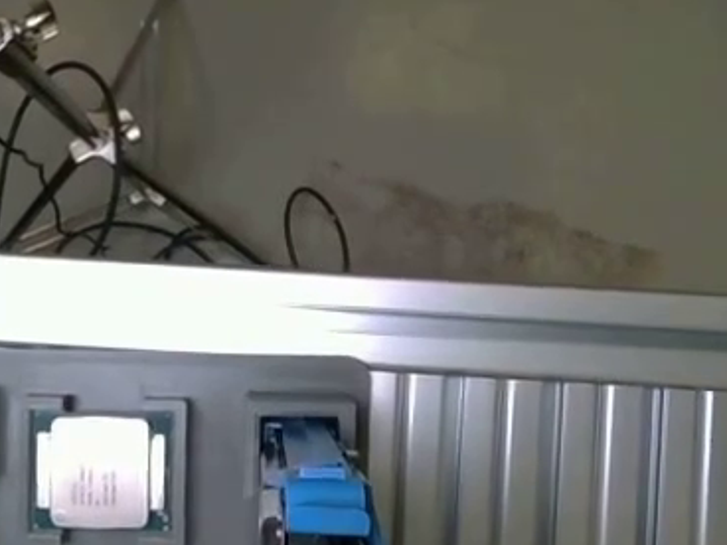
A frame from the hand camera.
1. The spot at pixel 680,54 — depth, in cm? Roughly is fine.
126 cm.
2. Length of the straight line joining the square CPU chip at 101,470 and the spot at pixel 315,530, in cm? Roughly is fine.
16 cm.
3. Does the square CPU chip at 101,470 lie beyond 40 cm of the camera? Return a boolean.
False
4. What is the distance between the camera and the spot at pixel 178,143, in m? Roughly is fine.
1.16 m.
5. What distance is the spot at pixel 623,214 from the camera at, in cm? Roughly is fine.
123 cm.
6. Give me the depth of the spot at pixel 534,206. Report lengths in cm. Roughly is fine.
122 cm.
